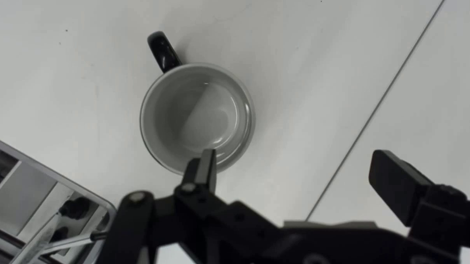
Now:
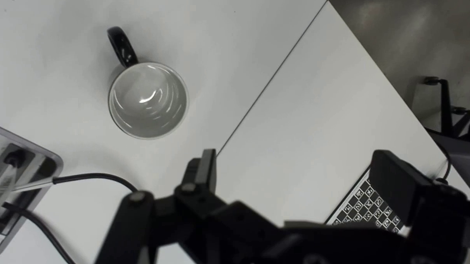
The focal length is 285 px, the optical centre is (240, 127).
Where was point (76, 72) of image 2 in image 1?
[129, 100]
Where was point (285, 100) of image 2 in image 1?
[414, 115]
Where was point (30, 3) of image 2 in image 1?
[82, 30]
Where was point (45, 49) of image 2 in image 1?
[97, 78]
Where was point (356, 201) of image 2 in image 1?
out of view
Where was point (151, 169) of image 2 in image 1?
hidden
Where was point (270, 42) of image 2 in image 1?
[377, 33]
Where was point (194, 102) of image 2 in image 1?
[273, 127]
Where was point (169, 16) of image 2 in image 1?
[232, 19]
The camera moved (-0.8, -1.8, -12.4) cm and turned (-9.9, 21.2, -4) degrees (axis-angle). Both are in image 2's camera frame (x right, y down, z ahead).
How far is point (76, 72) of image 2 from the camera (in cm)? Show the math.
Same point in image 1: (129, 100)
Lens distortion: small
With the camera's turn undone = (129, 100) rotated by (9.9, -21.2, 4) degrees = (-25, 19)
Parallax in x = -25 - 76 = -101 px
Pixels from centre = -25 - 240 = -265 px
Depth = (focal length × move right - pixels from centre × move ahead) / parallax = (285 × (-0.8) - (-265) × (-12.4)) / (-101) = (-228 - 3286) / (-101) = -3514 / (-101) = 34.8 cm
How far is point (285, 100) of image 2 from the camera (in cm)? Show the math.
Same point in image 1: (414, 115)
Lens distortion: small
With the camera's turn undone = (414, 115) rotated by (9.9, -21.2, 4) degrees = (295, 77)
Parallax in y = 77 - 100 = -23 px
Pixels from centre = 77 - 127 = -50 px
Depth = (focal length × move down - pixels from centre × move ahead) / parallax = (285 × (-1.8) - (-50) × (-12.4)) / (-23) = (-513 - 620) / (-23) = -1133 / (-23) = 49.3 cm
